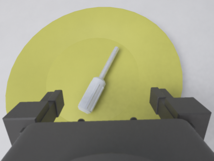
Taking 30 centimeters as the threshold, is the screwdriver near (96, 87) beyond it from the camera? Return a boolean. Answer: false
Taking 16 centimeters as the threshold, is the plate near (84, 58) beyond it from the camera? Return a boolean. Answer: true
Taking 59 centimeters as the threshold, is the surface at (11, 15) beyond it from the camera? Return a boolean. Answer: false
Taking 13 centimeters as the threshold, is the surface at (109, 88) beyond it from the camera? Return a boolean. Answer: true
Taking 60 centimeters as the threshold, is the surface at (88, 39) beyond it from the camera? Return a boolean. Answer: false
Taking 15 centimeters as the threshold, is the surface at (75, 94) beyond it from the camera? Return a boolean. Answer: true
